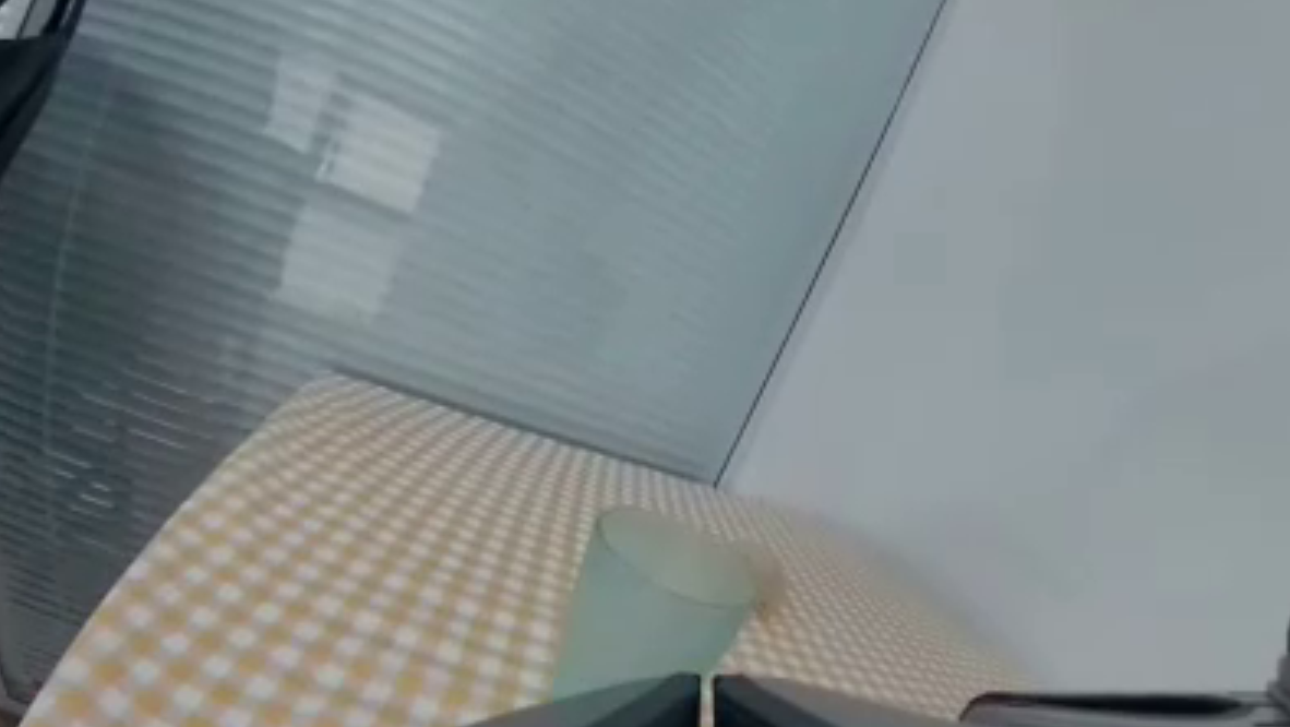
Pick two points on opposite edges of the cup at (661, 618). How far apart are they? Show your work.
Actual size ≈ 6.6 cm
Endpoints: (575, 597), (734, 636)
Size in the image = √((734 − 575)² + (636 − 597)²) = 164 px
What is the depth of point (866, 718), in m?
0.080
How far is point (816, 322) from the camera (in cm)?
70.7
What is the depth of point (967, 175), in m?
0.618
